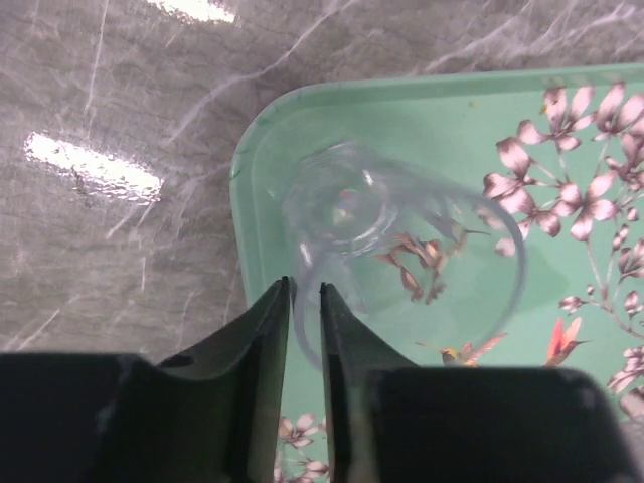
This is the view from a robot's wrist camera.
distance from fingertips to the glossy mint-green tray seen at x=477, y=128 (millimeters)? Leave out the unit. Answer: 138
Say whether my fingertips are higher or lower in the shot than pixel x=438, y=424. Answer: higher
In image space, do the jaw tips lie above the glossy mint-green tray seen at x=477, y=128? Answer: no
